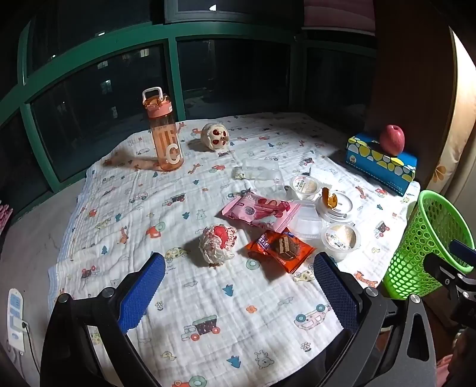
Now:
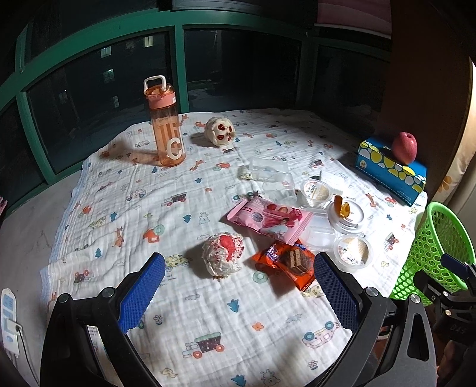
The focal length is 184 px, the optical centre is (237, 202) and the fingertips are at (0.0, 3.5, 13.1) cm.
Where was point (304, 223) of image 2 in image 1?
[292, 213]
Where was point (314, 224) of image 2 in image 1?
[302, 214]
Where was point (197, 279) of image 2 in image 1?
[195, 268]
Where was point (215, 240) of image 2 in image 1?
[209, 230]
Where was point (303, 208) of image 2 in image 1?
[292, 201]
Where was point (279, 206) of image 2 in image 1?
[269, 200]
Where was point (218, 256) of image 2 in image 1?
[212, 244]
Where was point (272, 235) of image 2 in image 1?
[263, 225]
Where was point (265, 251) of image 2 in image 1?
[257, 240]
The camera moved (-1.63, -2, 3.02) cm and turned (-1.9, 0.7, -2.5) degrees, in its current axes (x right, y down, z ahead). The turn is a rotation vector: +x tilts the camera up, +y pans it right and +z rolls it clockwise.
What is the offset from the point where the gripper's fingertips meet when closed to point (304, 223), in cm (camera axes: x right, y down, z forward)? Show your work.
Match in image 1: (292, 213)
Lens distortion: too large to triangulate
Estimated depth ≈ 27.3 cm
Right of the camera ≈ 10.5 cm
Down from the camera ≈ 3.3 cm
Offset = (right, down, depth) − fingertips = (10.5, 3.3, 27.3) − (0.0, 3.5, 13.1) = (10.5, -0.2, 14.2) cm
Between the fingers? no
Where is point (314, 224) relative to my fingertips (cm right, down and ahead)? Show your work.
Match in image 1: (302, 214)
Lens distortion: too large to triangulate
Estimated depth ≈ 26.8 cm
Right of the camera ≈ 12.0 cm
Down from the camera ≈ 3.4 cm
Offset = (right, down, depth) − fingertips = (12.0, 3.4, 26.8) − (0.0, 3.5, 13.1) = (12.0, -0.1, 13.7) cm
Between the fingers? no
